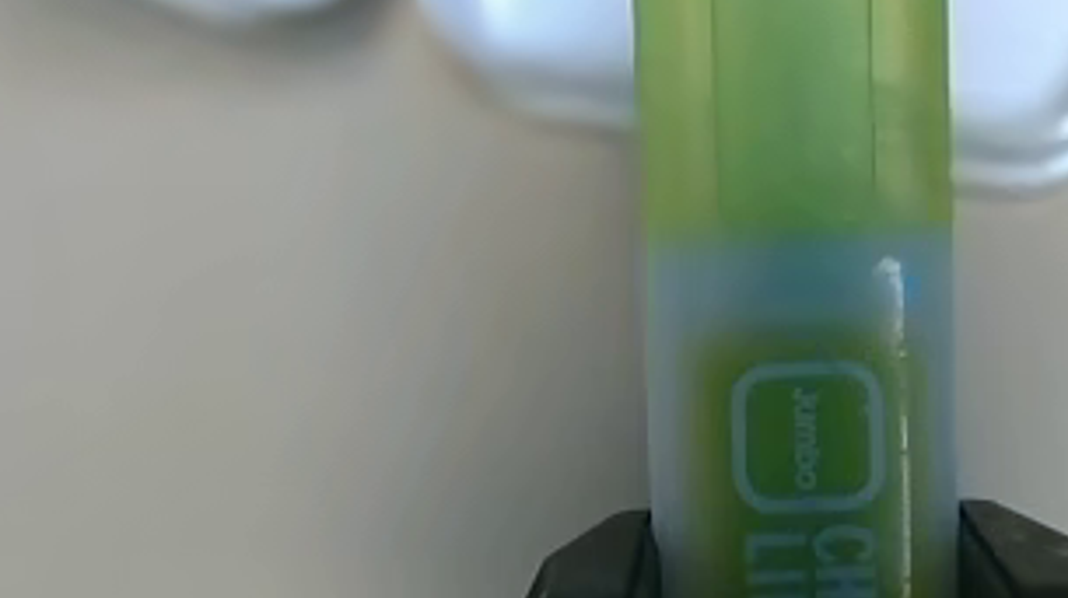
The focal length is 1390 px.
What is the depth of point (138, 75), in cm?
17.7
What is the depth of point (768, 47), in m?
0.104
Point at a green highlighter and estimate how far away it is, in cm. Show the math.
Pixel: (793, 54)
Endpoints: (652, 463), (949, 454)
Span in pixels = √((949 - 652)² + (463 - 454)²) = 297 px
Actual span ≈ 2.3 cm
Depth = focal length × actual span / span in pixels = 1390 × 2.3 / 297 = 10.8 cm
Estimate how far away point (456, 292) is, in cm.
17.0
